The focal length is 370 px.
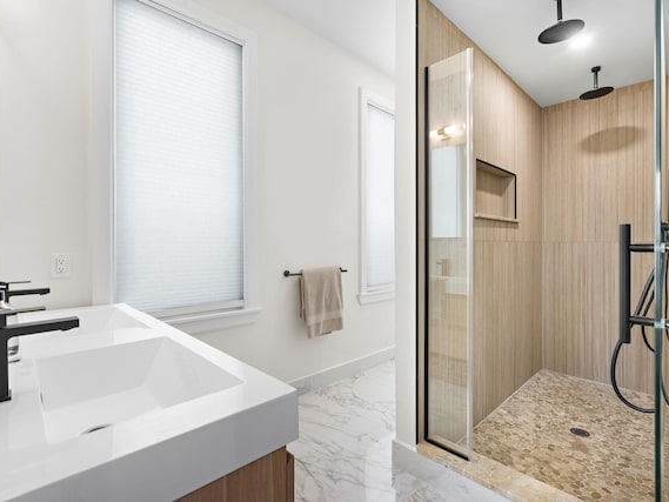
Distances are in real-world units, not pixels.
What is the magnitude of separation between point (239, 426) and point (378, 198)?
2814mm

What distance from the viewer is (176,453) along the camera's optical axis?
52cm

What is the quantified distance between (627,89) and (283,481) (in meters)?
2.97

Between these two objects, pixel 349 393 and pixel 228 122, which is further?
pixel 349 393

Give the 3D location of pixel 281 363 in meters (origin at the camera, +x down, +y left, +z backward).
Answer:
(0.75, 0.35, -2.47)

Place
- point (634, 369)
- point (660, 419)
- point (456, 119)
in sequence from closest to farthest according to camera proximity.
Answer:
point (660, 419), point (456, 119), point (634, 369)

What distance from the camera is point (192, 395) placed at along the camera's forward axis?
87cm

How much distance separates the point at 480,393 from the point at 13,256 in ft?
7.86

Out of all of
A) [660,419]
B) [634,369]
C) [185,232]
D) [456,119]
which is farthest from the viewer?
[634,369]

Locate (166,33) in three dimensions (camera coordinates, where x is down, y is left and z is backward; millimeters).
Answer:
(-1155, 892, -1977)

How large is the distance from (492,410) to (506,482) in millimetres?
854

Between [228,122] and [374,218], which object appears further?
[374,218]

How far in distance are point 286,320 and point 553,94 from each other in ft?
7.53

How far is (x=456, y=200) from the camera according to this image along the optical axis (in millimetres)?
1702

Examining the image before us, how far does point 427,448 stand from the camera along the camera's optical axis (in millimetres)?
1725

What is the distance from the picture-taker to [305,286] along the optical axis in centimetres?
253

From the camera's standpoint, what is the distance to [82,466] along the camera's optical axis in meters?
0.45

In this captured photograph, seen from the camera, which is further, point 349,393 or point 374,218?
point 374,218

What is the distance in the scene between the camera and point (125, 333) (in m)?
1.17

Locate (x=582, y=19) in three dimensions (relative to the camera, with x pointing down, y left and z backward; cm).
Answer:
(-111, -119, -174)

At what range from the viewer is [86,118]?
1.71 metres

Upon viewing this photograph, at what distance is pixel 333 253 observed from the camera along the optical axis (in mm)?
2815

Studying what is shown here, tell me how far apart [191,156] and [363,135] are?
4.84ft
